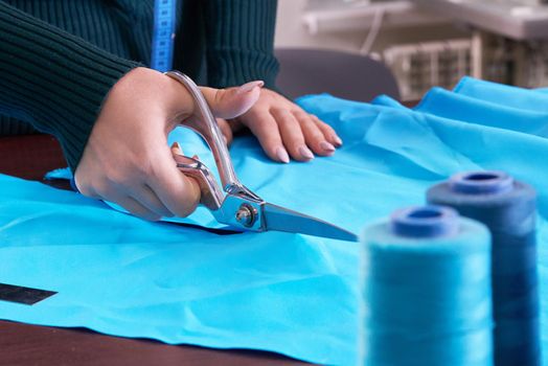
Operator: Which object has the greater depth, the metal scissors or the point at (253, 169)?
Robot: That's the point at (253, 169).
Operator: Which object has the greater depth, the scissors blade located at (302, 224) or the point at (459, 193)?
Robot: That's the scissors blade located at (302, 224).
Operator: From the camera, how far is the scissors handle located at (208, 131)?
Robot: About 4.1 feet.
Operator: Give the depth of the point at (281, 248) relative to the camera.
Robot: It's about 3.9 feet away.
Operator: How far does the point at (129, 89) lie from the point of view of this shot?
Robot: Looks like 4.0 feet.
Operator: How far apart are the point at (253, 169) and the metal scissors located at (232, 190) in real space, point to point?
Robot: Roughly 0.7 feet.
